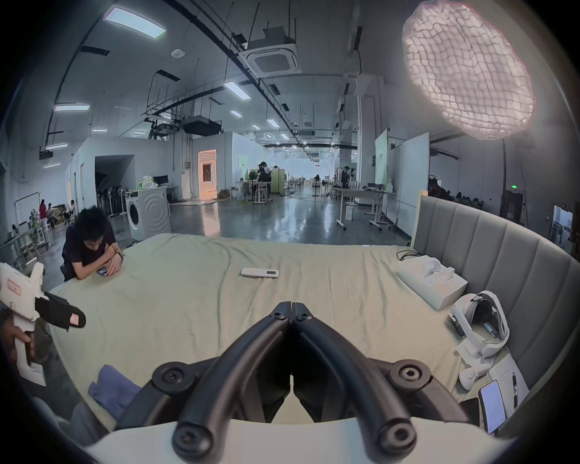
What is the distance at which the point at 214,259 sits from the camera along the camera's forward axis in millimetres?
820

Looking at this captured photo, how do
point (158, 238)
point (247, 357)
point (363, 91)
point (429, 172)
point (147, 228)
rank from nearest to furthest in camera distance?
point (247, 357)
point (158, 238)
point (429, 172)
point (147, 228)
point (363, 91)

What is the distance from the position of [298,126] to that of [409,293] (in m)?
7.93

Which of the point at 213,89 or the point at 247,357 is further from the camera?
the point at 213,89

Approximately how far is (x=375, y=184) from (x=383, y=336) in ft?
11.65

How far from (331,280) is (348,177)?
20.978ft

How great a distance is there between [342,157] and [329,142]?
0.92 m

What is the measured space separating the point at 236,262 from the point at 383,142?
418.2 centimetres

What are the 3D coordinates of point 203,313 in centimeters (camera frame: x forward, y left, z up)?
(45.7, 27.1, -25.4)

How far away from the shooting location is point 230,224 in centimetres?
338.7

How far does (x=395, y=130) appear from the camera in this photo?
4.74m

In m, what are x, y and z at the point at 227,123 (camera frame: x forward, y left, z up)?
(6.523, 2.838, 4.964)

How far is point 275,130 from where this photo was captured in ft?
22.19

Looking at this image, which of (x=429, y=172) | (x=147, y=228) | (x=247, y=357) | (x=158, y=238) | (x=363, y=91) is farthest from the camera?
(x=363, y=91)

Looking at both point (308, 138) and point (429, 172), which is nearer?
point (429, 172)

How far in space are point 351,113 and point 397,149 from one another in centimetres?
386.3

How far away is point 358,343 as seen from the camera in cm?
36.7

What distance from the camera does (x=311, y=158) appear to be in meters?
6.53

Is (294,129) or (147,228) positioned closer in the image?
(147,228)

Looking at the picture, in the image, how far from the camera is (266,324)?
0.254 feet

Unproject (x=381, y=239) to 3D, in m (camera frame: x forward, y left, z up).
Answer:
(2.589, -1.516, -0.117)

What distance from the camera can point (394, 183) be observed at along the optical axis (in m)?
3.40

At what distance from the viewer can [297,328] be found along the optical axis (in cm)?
7.7
